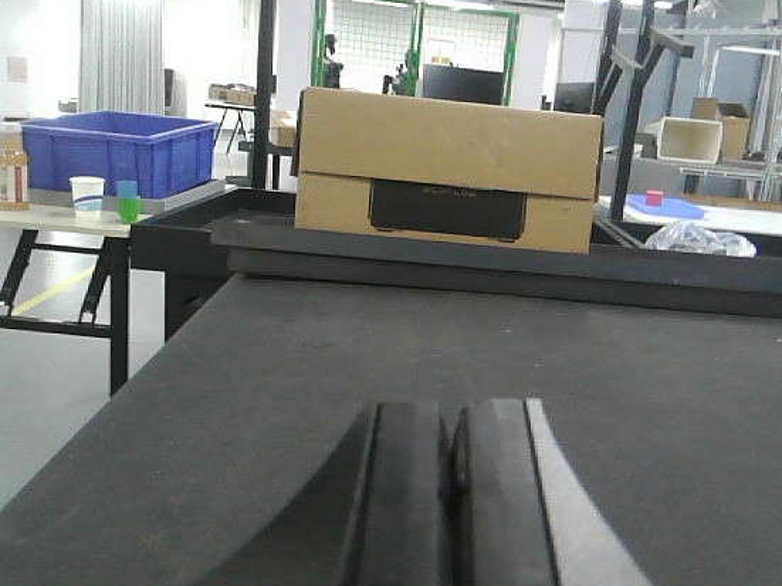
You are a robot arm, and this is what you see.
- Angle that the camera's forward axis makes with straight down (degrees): 73 degrees
